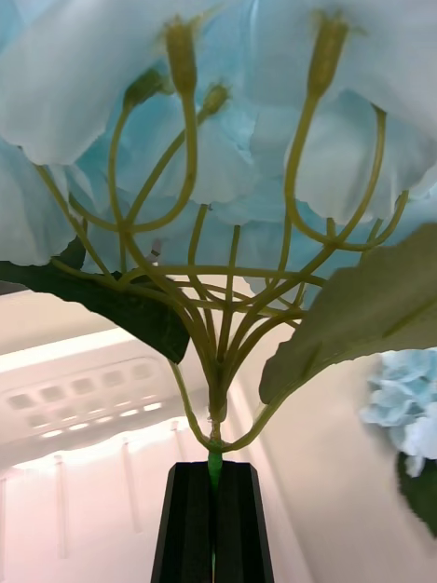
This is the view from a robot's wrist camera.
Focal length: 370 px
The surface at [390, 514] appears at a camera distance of 0.328 meters.
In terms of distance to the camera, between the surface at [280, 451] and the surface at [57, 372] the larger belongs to the surface at [280, 451].
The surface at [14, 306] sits 0.434 meters from the camera.
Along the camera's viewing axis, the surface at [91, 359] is 0.284 meters out.
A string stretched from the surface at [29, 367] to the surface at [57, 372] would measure 0.021 meters.
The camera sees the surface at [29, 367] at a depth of 0.267 meters.
